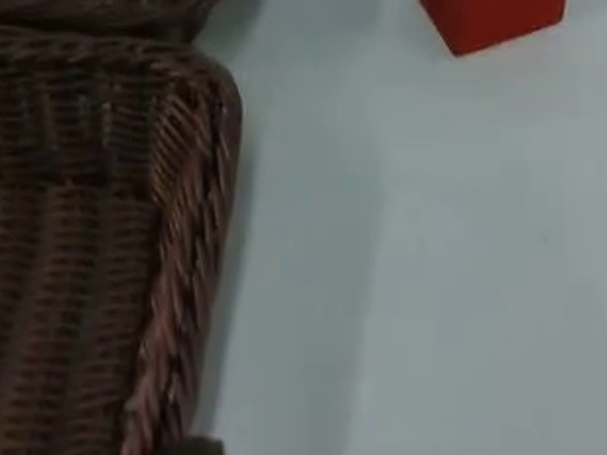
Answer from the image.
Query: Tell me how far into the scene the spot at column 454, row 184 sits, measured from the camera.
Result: 46.7cm
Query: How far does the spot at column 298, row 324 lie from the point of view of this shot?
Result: 43.9cm
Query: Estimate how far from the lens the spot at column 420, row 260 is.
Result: 44.9cm
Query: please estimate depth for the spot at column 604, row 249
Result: 44.7cm
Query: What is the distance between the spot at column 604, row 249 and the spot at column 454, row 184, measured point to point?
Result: 6.1cm
